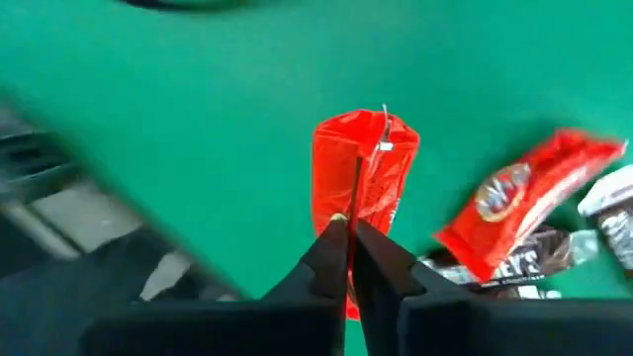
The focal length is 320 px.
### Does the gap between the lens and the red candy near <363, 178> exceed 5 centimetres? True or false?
true

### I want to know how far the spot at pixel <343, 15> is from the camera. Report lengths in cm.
17

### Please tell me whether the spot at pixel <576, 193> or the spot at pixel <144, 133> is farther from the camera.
spot at pixel <144, 133>

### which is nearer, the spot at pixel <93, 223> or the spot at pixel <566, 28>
spot at pixel <566, 28>

